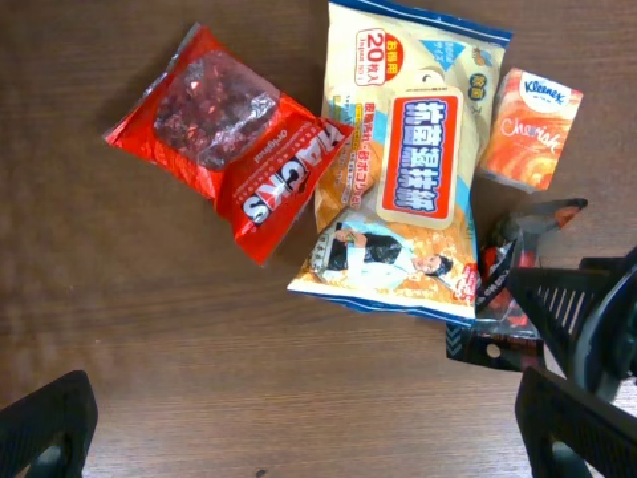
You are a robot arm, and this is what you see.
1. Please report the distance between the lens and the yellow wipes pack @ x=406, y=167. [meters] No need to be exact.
0.29 m
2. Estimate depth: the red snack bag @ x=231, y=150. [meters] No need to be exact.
0.30 m
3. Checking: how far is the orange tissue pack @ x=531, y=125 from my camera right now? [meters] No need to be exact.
0.30 m
